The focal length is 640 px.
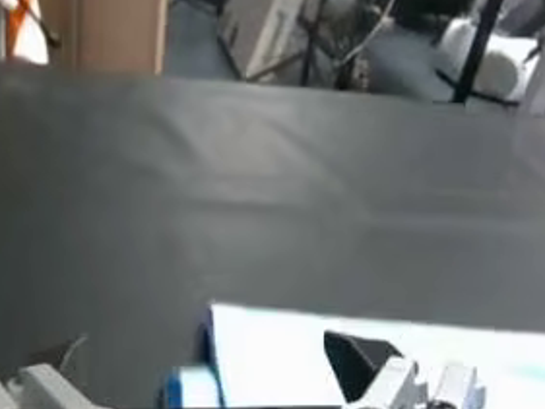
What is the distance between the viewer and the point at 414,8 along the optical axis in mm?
3808

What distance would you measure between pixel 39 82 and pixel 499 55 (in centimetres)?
256.7

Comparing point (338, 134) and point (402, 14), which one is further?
point (402, 14)

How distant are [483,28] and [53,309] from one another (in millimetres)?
2349

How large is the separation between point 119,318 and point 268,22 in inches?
90.73

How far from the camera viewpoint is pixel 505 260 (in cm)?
39.7

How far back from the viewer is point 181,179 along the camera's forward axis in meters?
0.41

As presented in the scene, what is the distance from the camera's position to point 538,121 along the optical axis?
0.59 meters

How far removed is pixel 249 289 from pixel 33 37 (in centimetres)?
89.9

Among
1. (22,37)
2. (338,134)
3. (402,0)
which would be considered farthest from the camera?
(402,0)

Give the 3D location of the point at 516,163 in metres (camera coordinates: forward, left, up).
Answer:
(0.510, -0.182, 0.031)

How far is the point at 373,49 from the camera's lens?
3349 millimetres

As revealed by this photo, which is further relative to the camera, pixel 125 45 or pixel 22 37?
pixel 125 45

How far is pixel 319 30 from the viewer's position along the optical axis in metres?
2.26

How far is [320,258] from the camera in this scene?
36.3 cm

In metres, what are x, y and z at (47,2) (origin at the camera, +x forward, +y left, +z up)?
(1.720, 0.635, 0.569)

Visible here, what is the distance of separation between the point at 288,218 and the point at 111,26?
4.447 ft

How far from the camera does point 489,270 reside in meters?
0.39

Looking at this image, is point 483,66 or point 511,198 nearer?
point 511,198

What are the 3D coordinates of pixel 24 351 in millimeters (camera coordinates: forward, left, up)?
(266, 108, -64)

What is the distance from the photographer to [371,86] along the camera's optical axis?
288.7 cm

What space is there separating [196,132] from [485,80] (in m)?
2.62

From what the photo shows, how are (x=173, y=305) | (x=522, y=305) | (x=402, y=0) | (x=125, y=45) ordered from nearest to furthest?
(x=173, y=305) → (x=522, y=305) → (x=125, y=45) → (x=402, y=0)
